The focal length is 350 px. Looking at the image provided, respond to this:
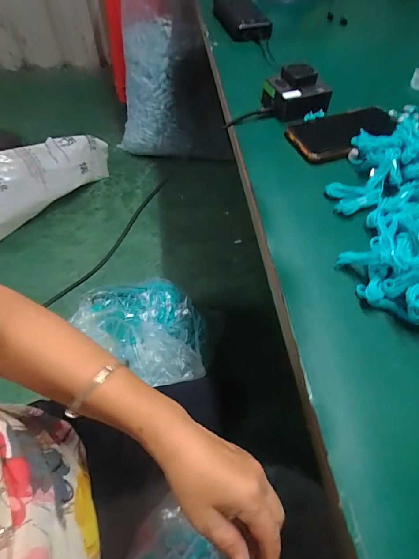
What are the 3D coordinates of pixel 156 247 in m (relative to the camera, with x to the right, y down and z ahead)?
(-0.202, -0.121, 1.355)

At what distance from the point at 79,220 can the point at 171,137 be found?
0.523 meters

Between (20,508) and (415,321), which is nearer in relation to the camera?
(20,508)

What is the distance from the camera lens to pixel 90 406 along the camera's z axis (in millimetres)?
297

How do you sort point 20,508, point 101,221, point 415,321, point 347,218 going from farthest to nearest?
1. point 101,221
2. point 347,218
3. point 415,321
4. point 20,508

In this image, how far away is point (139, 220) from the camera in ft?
4.670

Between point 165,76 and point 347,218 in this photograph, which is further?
point 165,76

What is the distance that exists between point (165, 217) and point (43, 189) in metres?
0.477

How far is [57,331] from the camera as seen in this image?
1.012 ft

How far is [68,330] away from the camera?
0.314 m

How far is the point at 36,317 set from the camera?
30.9 cm

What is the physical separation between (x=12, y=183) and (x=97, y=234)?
0.339 m

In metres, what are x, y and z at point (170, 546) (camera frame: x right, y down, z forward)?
(-0.060, 0.417, 0.552)

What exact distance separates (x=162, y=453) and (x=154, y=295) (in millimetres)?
737

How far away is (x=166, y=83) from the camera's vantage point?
1.340 metres

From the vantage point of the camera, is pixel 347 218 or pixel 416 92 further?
pixel 416 92

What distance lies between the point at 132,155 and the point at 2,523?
1.657 meters

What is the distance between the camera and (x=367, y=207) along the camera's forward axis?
1.309ft

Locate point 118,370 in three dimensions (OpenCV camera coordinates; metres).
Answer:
(-0.082, 0.082, 0.316)

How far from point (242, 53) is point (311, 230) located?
0.439m

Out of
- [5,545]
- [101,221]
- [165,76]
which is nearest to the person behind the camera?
[5,545]

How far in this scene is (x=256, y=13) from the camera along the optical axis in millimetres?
764

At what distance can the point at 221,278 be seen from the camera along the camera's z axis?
1243 mm
